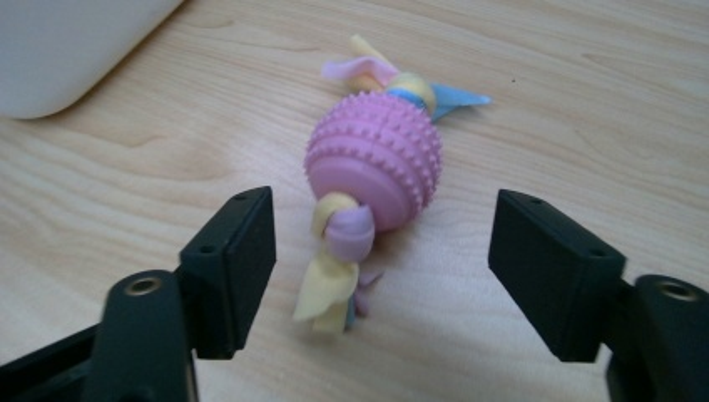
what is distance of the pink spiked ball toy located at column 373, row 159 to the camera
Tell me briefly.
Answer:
127mm from the camera.
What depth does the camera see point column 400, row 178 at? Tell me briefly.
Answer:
Around 131mm.
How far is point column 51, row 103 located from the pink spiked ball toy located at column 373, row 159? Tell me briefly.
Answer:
I get 186mm.
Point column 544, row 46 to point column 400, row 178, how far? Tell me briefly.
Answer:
Roughly 170mm in a straight line.
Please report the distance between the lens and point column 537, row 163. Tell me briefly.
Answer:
190mm from the camera.
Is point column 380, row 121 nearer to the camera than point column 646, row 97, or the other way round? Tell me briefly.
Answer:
Point column 380, row 121 is nearer the lens.
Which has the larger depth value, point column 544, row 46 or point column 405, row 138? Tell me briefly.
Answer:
That's point column 544, row 46.
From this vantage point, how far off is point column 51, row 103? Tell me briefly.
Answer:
Point column 51, row 103 sits about 194mm away.
